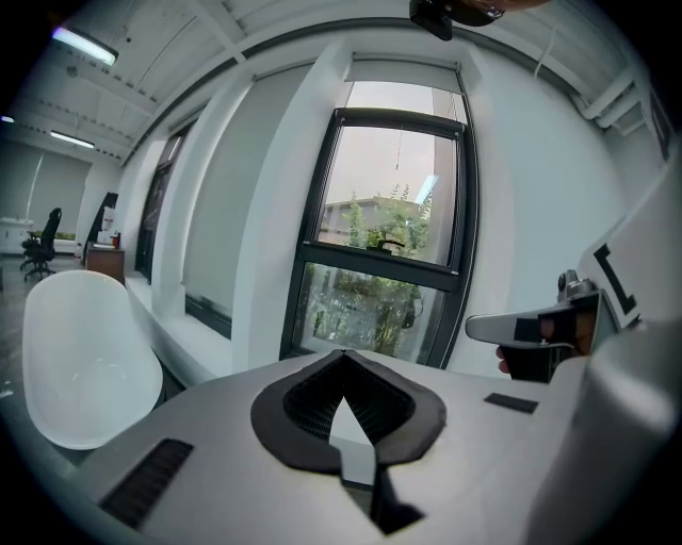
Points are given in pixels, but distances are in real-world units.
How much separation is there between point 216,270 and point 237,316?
1.510 feet

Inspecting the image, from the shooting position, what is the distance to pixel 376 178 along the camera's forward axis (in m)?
0.761

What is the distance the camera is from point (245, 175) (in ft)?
2.430

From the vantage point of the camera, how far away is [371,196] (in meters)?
0.769

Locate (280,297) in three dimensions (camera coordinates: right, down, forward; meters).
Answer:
(-0.280, 0.110, 0.681)

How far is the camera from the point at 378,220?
0.764m

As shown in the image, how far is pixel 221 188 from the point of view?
30.87 inches

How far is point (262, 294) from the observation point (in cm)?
56.0

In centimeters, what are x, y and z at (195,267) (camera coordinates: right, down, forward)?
(-96.5, -3.3, 83.0)

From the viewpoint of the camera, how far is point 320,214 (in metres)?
0.782

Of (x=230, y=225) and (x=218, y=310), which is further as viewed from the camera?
(x=218, y=310)

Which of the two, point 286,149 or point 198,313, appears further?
point 198,313

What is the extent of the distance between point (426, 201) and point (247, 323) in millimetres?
943

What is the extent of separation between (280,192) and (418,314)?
0.852 metres

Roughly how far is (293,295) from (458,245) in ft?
2.668

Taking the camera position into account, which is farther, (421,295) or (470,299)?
(421,295)

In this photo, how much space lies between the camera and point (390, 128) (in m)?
0.730
